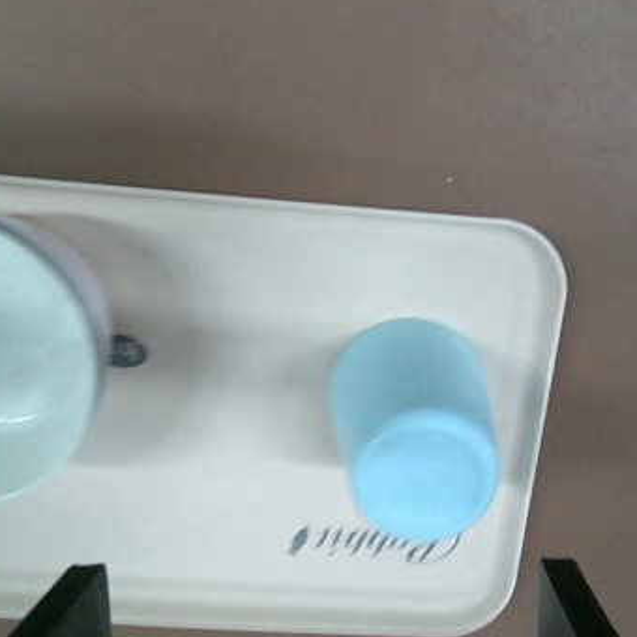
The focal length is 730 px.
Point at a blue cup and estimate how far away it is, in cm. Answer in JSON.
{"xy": [414, 420], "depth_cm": 25.8}
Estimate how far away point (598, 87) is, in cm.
31.2
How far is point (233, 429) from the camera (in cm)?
34.7
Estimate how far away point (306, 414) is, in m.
0.35
